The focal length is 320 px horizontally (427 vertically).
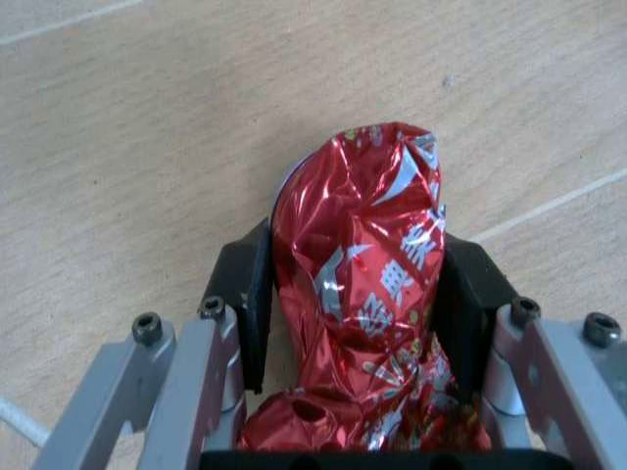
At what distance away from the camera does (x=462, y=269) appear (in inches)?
3.98

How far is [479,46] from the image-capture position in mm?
155

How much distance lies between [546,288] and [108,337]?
0.183m

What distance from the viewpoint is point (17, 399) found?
120mm

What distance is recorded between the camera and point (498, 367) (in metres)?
0.087

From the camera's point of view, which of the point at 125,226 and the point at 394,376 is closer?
the point at 394,376

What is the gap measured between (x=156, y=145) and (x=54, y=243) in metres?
0.052

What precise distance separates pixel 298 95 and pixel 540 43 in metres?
0.123

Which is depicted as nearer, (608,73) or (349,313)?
(349,313)

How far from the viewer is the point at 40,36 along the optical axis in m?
0.154

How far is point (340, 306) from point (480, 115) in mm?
106

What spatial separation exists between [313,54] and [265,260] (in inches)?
3.35

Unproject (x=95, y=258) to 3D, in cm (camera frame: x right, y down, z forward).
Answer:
(-9.1, 0.7, 13.1)

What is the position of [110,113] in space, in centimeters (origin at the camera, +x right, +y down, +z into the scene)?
(-9.4, -4.3, 14.5)

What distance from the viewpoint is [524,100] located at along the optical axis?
149mm

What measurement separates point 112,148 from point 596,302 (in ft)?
0.711

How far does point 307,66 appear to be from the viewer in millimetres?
151

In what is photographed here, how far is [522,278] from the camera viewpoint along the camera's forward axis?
0.431 feet

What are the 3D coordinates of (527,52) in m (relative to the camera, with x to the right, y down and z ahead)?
(0.108, -0.069, 0.154)

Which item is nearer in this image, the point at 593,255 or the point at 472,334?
the point at 472,334

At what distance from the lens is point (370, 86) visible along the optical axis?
150 mm
